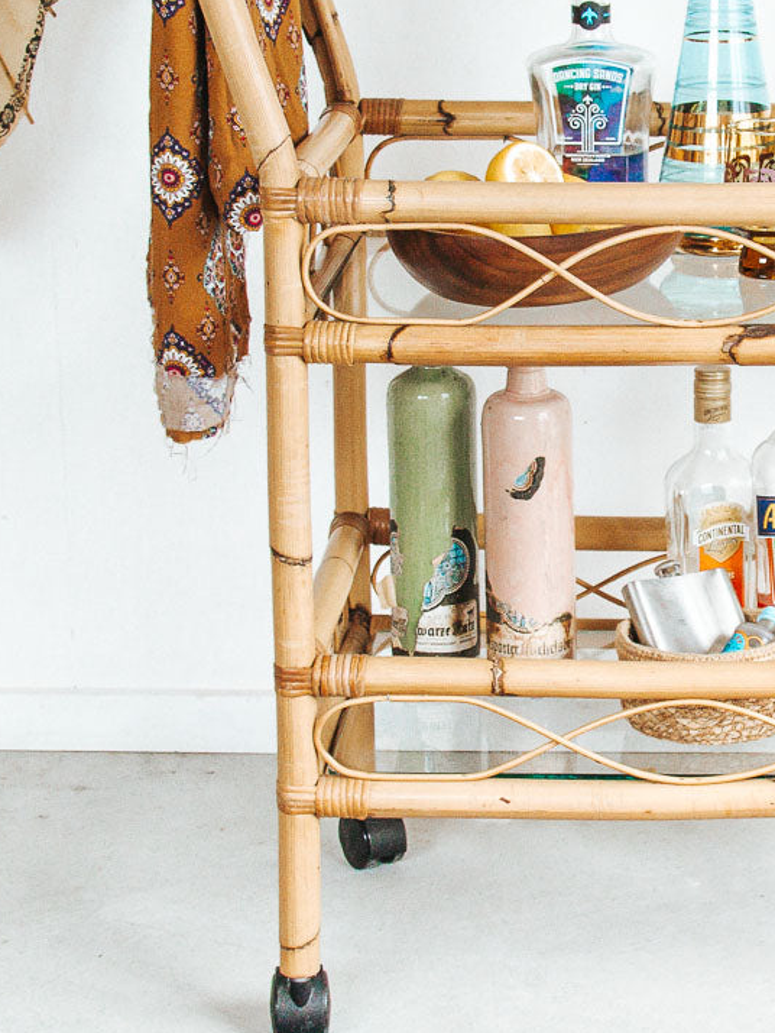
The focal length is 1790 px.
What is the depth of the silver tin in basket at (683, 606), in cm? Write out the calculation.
Edge pixels: (629, 611), (743, 611)
Actual size ≈ 9.4 cm
Size in the image = 743 - 629 = 114 px
Distance from the camera = focal length · actual size / size in the image = 1790 · 9.4 / 114 = 147.6 cm
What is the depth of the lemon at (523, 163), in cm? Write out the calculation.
Edge pixels: (484, 173), (563, 173)
Actual size ≈ 6.1 cm
Size in the image = 563 - 484 = 79 px
Distance from the camera = focal length · actual size / size in the image = 1790 · 6.1 / 79 = 138.2 cm
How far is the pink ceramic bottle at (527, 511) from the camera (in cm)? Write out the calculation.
Edge pixels: (525, 367), (532, 657)
Actual size ≈ 24.6 cm
Size in the image = √((532 - 525)² + (657 - 367)²) = 290 px
Distance from the camera = focal length · actual size / size in the image = 1790 · 24.6 / 290 = 151.8 cm
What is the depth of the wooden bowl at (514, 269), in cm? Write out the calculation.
Edge pixels: (391, 249), (675, 249)
Actual size ≈ 21.9 cm
Size in the image = 675 - 391 = 284 px
Distance from the camera = focal length · actual size / size in the image = 1790 · 21.9 / 284 = 138.0 cm
